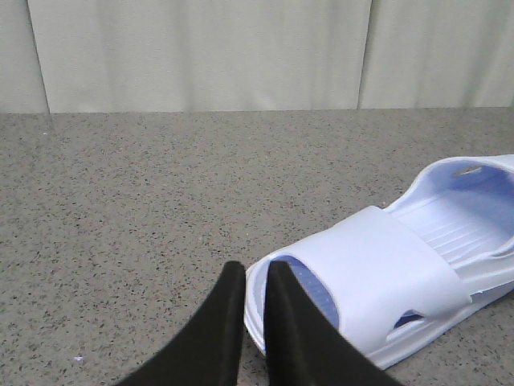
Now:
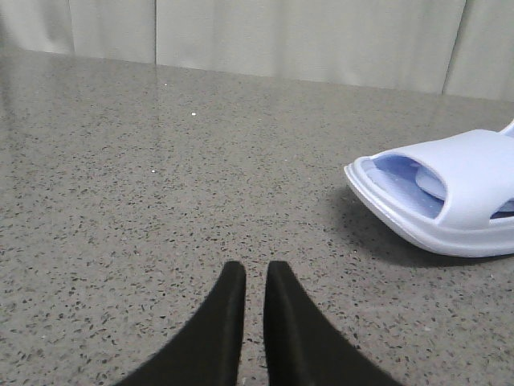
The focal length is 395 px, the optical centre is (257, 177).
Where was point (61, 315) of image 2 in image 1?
out of view
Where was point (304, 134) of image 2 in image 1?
[212, 200]
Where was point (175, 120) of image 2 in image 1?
[65, 205]
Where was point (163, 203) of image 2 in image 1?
[39, 356]
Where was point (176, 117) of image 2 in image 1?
[66, 199]
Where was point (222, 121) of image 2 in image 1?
[120, 196]
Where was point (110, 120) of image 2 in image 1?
out of view
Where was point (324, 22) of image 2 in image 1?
[229, 51]
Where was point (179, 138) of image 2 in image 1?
[67, 236]
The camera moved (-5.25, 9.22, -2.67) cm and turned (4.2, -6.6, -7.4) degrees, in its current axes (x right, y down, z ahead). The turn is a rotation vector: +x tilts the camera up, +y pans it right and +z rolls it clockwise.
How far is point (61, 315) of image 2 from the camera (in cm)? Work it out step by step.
In image 1: out of view, so can't triangulate
Depth by eye ≈ 18.6 cm
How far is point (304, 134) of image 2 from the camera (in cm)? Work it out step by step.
In image 1: (212, 200)
Lens distortion: small
Without the rotation = (212, 200) rotated by (-4.2, 6.6, 7.4) degrees = (253, 226)
Shift in y = 226 − 134 = 92 px
Pixels from centre = 226 − 177 = 49 px
Depth = (focal length × move down − pixels from centre × move ahead) / shift = (395 × 9.22 − 49 × (-2.67)) / 92 = (3641.9 − (-130.83)) / 92 = 3772.73 / 92 = 41.0 cm
